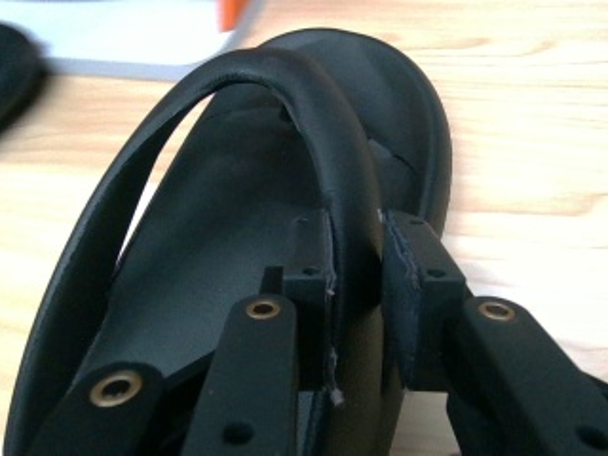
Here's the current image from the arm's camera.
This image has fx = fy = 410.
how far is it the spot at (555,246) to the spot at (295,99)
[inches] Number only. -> 4.6
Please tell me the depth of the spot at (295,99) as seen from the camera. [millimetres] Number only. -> 112
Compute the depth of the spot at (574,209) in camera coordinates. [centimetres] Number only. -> 16.2
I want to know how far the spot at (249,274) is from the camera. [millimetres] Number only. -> 155
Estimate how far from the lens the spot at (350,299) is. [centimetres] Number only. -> 8.9
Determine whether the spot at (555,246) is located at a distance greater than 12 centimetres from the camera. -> yes
